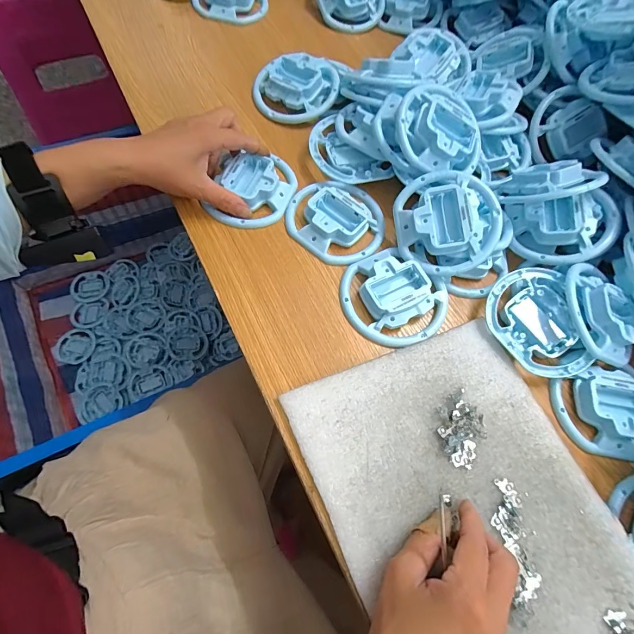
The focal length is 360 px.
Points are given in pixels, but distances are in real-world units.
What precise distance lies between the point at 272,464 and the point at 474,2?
687 mm

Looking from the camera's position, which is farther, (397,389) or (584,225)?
(584,225)

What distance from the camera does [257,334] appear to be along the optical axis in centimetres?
32.7

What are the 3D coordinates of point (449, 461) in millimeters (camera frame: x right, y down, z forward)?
(109, 118, 294)

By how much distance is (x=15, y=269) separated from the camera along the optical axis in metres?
0.315

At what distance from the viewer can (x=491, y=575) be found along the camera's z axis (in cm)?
22.9

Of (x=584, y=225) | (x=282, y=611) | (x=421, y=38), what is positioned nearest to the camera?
(x=584, y=225)

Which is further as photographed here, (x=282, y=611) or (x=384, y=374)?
(x=282, y=611)

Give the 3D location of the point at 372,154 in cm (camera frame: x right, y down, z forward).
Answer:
(6.1, -17.7, 39.0)

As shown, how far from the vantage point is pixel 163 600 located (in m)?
0.294

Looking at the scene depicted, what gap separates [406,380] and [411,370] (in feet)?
0.037

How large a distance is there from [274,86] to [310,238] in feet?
0.680

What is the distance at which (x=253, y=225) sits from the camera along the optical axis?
1.211ft

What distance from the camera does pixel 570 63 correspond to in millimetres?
420

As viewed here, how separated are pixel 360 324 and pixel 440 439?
119mm

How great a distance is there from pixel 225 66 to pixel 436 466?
0.528 meters

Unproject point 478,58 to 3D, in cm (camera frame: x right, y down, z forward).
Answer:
(20.6, -32.9, 45.6)

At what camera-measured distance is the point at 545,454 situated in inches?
11.98

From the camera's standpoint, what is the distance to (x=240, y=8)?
19.64 inches

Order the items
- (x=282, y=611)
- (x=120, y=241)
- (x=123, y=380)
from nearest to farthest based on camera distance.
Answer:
(x=282, y=611)
(x=123, y=380)
(x=120, y=241)

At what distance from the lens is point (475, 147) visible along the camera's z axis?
1.239 feet

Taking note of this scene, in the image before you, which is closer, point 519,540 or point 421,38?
point 519,540

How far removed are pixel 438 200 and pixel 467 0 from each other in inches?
13.89
